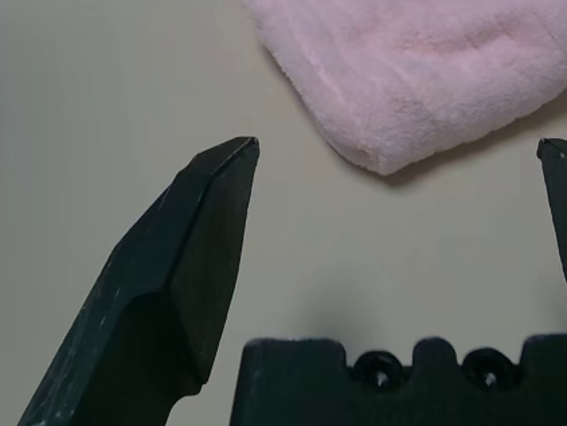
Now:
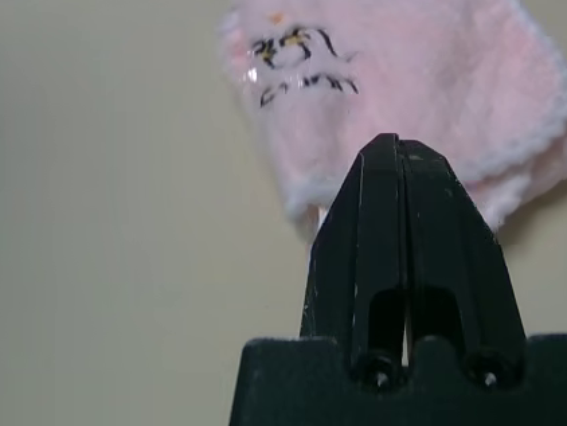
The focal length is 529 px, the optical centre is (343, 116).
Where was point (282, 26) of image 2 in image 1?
moved
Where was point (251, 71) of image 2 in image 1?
moved
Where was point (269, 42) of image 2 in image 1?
moved
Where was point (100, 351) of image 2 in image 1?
hidden
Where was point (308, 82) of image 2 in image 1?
moved
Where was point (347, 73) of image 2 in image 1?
moved
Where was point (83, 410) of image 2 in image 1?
hidden
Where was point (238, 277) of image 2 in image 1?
[273, 210]
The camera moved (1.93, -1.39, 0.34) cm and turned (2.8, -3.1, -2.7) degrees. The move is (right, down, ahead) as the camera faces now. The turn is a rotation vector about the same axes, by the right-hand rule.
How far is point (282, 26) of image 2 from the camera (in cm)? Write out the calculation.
Match in image 1: it moved, so can't triangulate
Depth by eye ≈ 22.9 cm
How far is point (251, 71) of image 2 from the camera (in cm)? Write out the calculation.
Match in image 1: it moved, so can't triangulate
Depth by eye ≈ 21.6 cm
